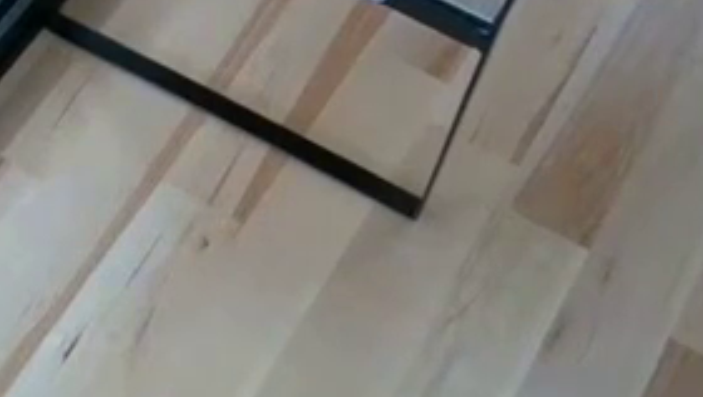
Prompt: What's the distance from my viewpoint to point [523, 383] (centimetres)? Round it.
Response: Approx. 34cm

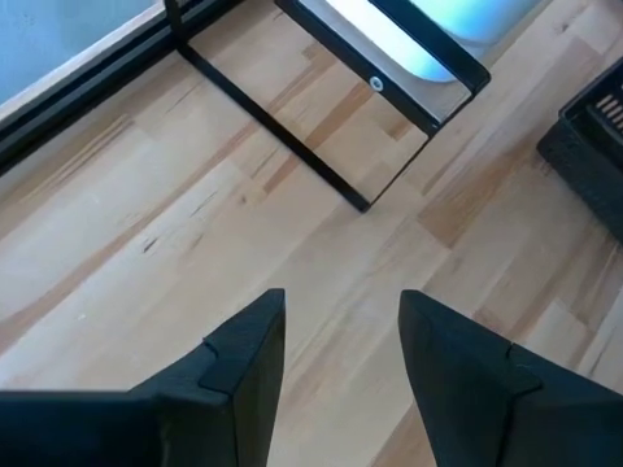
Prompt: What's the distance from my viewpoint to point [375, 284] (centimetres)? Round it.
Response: Approx. 32cm

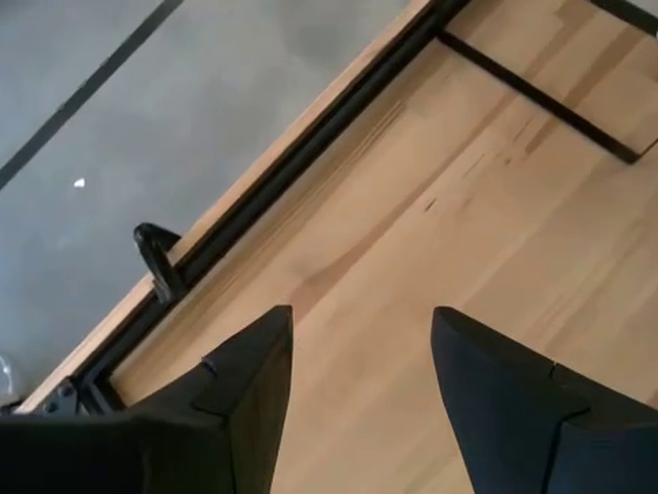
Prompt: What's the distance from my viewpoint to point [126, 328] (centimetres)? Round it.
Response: Approx. 40cm

